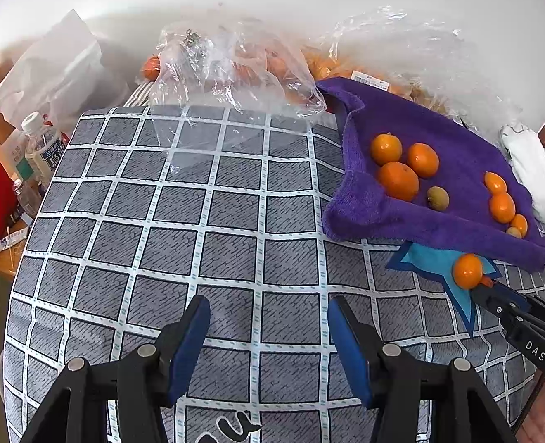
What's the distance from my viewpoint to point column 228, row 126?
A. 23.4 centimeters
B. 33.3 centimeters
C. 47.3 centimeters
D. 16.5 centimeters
A. 23.4 centimeters
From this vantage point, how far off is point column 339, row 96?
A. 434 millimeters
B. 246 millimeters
B. 246 millimeters
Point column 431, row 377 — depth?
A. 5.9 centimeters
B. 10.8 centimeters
A. 5.9 centimeters
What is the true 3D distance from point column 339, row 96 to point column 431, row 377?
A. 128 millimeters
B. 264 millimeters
B. 264 millimeters
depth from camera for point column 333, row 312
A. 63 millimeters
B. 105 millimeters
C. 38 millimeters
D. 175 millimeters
B. 105 millimeters
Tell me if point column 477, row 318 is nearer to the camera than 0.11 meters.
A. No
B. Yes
A. No
